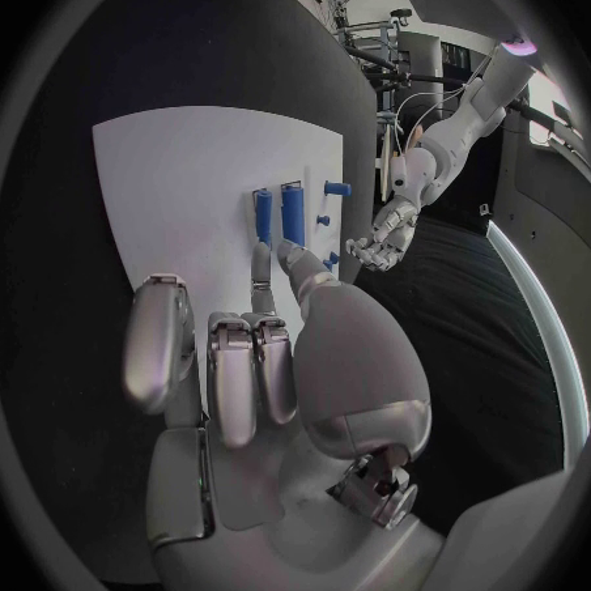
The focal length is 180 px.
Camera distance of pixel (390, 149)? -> 1184mm
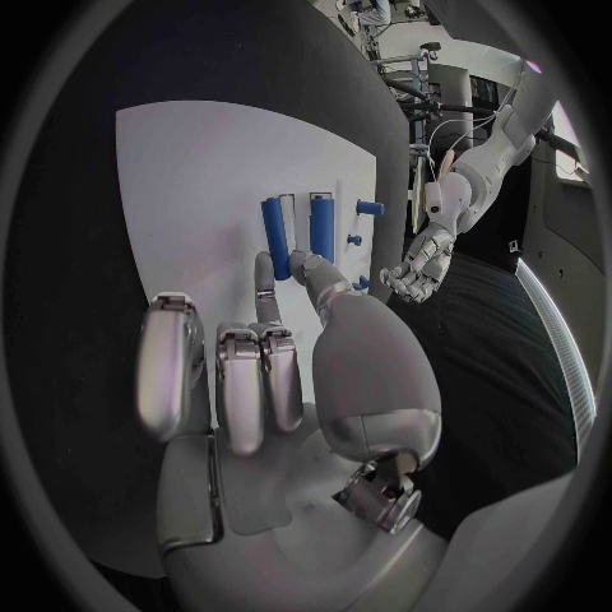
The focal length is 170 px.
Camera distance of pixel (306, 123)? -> 143mm
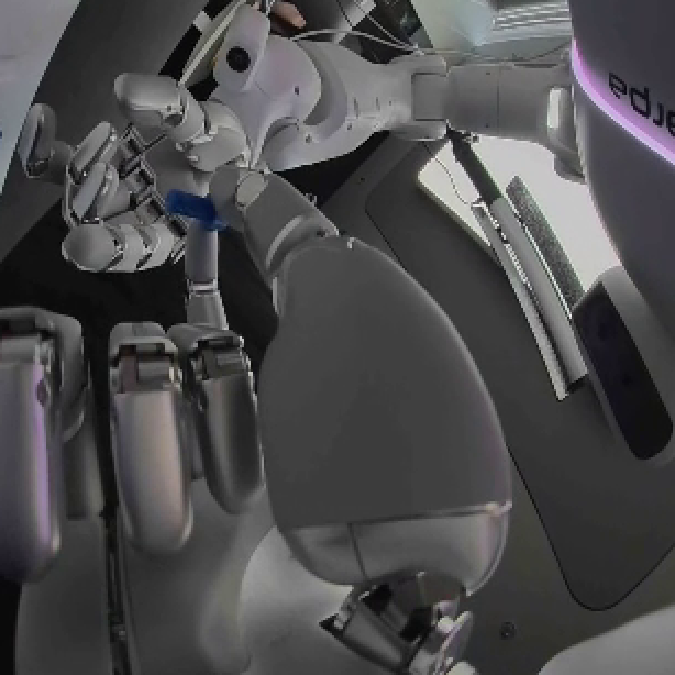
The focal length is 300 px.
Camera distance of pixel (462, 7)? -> 2181mm
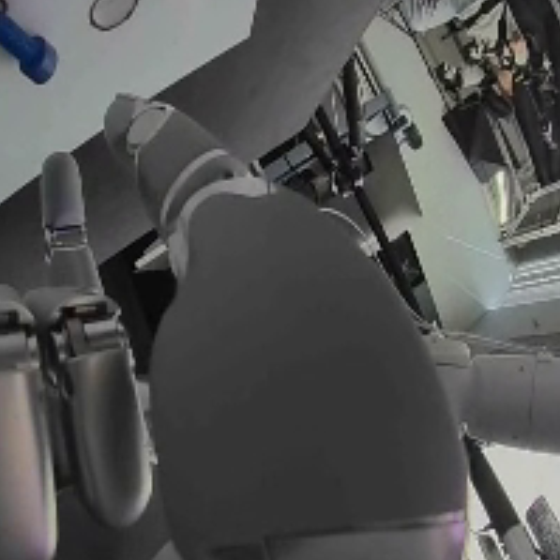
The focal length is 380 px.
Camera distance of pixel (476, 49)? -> 2723mm
